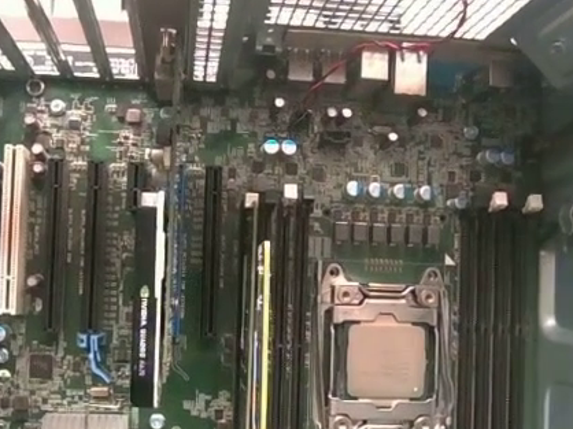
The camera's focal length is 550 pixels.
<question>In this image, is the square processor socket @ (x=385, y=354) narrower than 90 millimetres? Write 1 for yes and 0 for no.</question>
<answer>1</answer>
